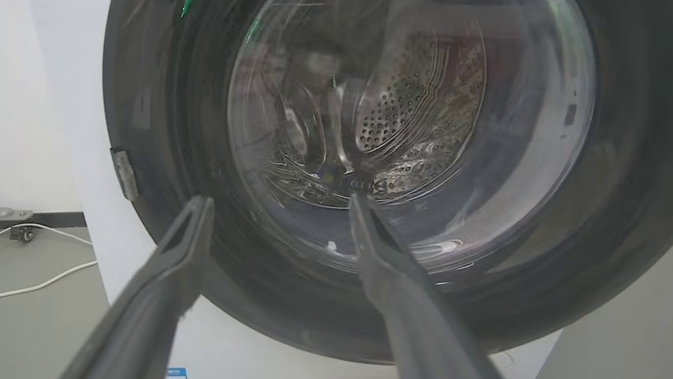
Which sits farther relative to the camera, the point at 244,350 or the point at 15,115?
the point at 15,115

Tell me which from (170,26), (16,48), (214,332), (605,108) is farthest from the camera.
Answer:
(16,48)

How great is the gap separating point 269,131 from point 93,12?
18.5 centimetres

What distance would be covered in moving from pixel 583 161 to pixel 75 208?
1138 mm

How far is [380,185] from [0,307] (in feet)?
2.882

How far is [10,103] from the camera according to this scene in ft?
2.510

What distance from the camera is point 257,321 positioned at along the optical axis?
38.8cm

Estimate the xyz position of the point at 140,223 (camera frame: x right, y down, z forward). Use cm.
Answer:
(-20.3, 3.5, 34.3)

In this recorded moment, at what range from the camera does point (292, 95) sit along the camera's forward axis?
0.357m

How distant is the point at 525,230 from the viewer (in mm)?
397

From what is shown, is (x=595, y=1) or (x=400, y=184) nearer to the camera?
(x=595, y=1)

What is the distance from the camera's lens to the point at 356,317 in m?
0.402

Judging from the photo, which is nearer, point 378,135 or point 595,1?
point 595,1

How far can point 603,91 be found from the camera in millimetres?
333

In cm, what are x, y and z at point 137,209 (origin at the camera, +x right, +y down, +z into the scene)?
(-18.3, 1.9, 30.3)

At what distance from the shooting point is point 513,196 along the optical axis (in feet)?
1.345

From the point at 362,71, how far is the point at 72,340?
0.743m

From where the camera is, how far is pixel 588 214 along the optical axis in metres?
0.379

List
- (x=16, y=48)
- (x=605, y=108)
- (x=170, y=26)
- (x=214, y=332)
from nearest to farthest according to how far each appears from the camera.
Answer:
1. (x=170, y=26)
2. (x=605, y=108)
3. (x=214, y=332)
4. (x=16, y=48)

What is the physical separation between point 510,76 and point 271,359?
44.7 centimetres

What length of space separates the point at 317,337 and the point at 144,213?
9.23 inches

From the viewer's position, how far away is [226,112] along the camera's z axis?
31.6cm

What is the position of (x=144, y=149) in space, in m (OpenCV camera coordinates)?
(-0.164, -0.034, 0.281)
